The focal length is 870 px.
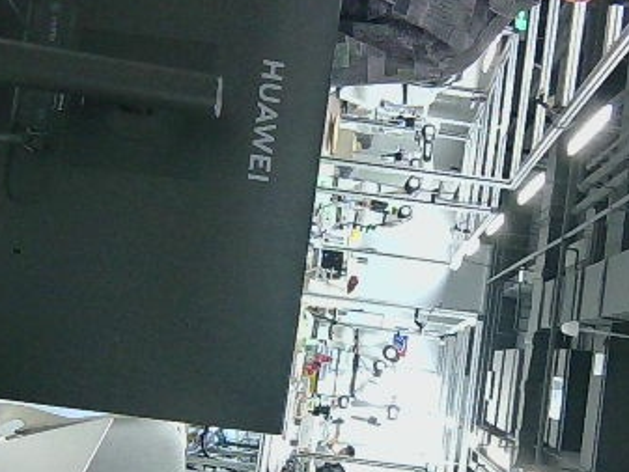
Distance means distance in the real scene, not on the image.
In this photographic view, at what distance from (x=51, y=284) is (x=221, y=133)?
0.192 m

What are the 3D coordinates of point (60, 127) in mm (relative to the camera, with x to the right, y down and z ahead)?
(-211, -89, 763)

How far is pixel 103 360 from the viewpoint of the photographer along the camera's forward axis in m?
0.748

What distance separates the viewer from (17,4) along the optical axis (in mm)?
788

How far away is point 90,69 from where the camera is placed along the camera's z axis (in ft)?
2.302

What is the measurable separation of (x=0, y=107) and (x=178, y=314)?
0.226m

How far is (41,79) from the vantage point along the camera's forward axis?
27.59 inches

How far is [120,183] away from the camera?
0.756 meters

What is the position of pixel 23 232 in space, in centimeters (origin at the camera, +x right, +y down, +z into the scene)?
(-24.4, -0.2, 76.3)

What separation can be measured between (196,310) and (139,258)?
0.066m

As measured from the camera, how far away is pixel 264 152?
746mm

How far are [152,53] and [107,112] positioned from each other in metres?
0.063

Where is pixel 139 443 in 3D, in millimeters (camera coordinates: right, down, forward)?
(-286, 339, 1423)

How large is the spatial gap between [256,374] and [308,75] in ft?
0.841

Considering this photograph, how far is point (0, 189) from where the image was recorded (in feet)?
2.520

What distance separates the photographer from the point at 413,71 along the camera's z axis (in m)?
1.493

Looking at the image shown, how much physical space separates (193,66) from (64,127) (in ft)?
0.392

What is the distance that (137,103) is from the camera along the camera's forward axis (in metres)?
0.717
